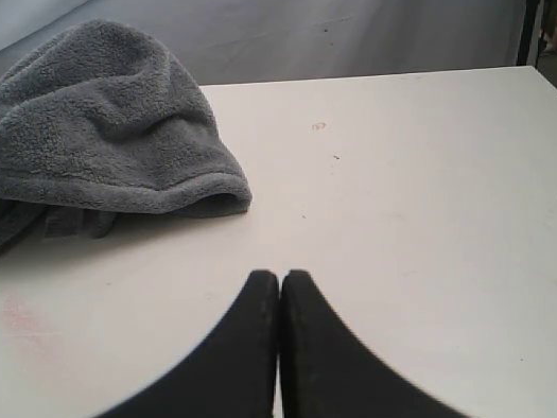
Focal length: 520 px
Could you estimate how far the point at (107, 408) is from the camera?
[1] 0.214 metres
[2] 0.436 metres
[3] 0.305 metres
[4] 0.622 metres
3
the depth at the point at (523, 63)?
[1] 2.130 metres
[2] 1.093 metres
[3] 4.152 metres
2
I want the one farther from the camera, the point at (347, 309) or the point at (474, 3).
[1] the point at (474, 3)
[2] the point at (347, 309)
1
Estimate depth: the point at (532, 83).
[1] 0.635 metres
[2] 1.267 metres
1
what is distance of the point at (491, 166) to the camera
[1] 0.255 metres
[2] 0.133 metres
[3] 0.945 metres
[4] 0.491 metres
4
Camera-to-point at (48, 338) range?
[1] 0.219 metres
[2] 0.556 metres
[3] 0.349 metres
3
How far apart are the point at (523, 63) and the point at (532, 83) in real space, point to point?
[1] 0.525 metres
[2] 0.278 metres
1
